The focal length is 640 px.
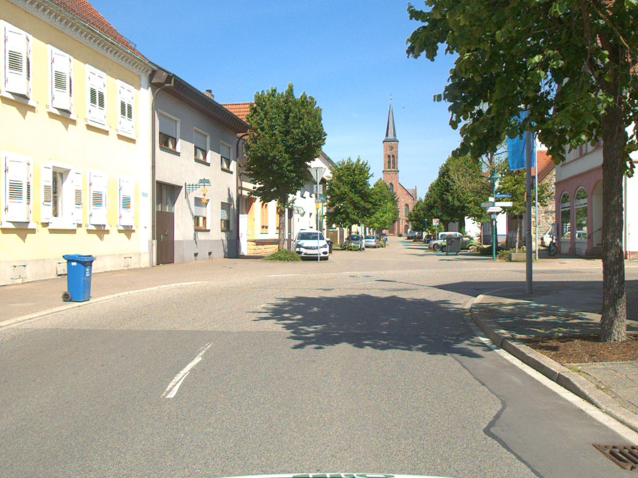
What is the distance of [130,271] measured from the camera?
72.1ft

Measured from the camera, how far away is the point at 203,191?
1092 inches

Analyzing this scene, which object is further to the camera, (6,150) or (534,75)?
(6,150)

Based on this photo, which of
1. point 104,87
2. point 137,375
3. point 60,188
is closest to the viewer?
point 137,375

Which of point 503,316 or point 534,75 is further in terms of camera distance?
point 503,316

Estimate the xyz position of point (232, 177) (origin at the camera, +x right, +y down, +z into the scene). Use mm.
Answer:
(-4719, -3189, 35047)

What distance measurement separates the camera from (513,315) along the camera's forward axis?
1070 cm

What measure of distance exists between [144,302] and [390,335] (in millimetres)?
6297

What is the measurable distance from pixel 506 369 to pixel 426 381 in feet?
3.64

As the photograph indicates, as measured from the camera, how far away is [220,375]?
22.4ft

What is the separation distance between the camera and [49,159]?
58.3 ft

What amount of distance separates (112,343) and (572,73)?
6.71 metres

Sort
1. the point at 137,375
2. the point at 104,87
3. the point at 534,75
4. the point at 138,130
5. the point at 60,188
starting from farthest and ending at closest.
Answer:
the point at 138,130 → the point at 104,87 → the point at 60,188 → the point at 534,75 → the point at 137,375

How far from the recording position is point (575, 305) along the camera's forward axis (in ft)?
38.3

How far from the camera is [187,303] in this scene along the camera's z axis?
44.4ft

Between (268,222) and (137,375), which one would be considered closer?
(137,375)

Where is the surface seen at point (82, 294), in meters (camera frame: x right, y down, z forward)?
(-4.87, 1.09, 13.18)

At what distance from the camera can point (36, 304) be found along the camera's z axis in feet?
41.7

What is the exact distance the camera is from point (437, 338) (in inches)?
367

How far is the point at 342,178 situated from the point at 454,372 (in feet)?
180

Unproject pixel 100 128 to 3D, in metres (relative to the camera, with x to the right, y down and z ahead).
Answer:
(-6.98, -3.35, 20.43)

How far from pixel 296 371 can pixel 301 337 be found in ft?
8.14

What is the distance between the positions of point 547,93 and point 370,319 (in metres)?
4.86
